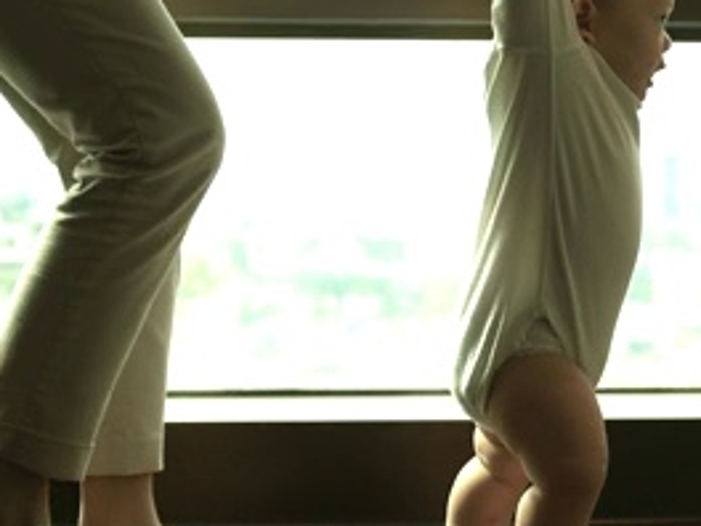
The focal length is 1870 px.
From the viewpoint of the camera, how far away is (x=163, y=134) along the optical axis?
160 centimetres

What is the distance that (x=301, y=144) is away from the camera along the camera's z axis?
2566mm

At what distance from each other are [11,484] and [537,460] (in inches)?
19.4

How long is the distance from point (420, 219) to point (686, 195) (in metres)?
0.37

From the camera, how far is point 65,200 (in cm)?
162

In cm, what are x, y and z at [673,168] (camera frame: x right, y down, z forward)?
(45, -13, 258)

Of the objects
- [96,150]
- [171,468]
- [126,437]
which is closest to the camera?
[96,150]

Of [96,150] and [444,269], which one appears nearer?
[96,150]

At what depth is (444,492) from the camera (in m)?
2.32

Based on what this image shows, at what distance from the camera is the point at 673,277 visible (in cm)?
258

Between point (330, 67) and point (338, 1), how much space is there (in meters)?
0.20

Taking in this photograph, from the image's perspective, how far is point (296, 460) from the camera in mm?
2328

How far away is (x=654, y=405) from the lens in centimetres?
246

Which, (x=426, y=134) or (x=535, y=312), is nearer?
(x=535, y=312)

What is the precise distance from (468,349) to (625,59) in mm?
338

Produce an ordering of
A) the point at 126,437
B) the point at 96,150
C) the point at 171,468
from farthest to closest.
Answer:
1. the point at 171,468
2. the point at 126,437
3. the point at 96,150

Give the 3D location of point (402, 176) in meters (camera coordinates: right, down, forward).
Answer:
(0.07, -0.12, 2.57)

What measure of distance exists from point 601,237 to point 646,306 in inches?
29.4

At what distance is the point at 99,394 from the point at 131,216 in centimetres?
15

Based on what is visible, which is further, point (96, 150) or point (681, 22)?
point (681, 22)

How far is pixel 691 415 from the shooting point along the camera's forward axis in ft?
7.68

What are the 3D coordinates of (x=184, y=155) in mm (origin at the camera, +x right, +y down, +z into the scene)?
(-140, -91, 1612)

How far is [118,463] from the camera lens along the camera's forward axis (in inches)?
77.1
